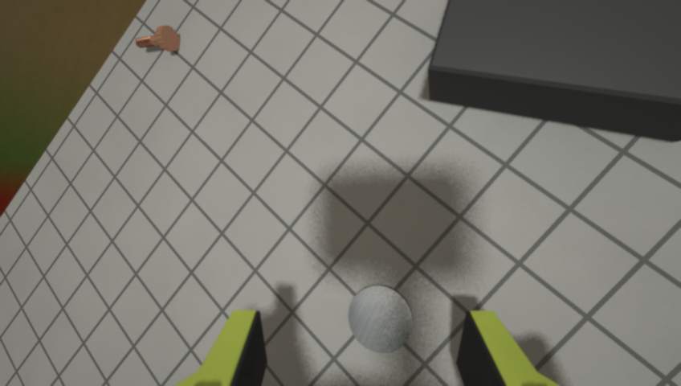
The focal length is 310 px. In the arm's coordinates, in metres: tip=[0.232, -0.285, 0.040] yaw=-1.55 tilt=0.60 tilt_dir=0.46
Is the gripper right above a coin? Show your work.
Coin: at (381, 318)
Where the gripper would land if it went straight down: (375, 317)
Offset right in the picture ≈ 0.002 m
Offset up in the picture ≈ 0.000 m
Picture right, in the arm's axes = (cos(yaw), sin(yaw)) = (cos(-1.55), sin(-1.55)) = (0.021, -1.000)
Picture up, in the arm's axes = (-sin(yaw), cos(yaw)) = (1.000, 0.021)
Move = offset right × picture right + offset up × picture up = 0.002 × (0.021, -1.000) + 0.000 × (1.000, 0.021) = (0.000, -0.002) m
Target = tip + move = (0.232, -0.285) + (0.000, -0.002) = (0.232, -0.287) m
Distance to move = √(0.000² + (-0.002)²) = 0.002 m
Lined up (within 0.02 m)? 0.002 < 0.02, so yes
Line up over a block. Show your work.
Block: at (564, 62)
Where the gripper would land if it went straight down: (375, 317)
Offset right in the picture ≈ 0.060 m
Offset up in the picture ≈ 0.079 m
Picture right, in the arm's axes = (cos(yaw), sin(yaw)) = (cos(-1.55), sin(-1.55)) = (0.021, -1.000)
Picture up, in the arm's axes = (-sin(yaw), cos(yaw)) = (1.000, 0.021)
Move = offset right × picture right + offset up × picture up = 0.060 × (0.021, -1.000) + 0.079 × (1.000, 0.021) = (0.080, -0.058) m
Target = tip + move = (0.232, -0.285) + (0.080, -0.058) = (0.312, -0.343) m
Distance to move = √(0.080² + (-0.058)²) = 0.099 m
Already lined up (within 0.02 m)? 0.099 ≥ 0.02, so no
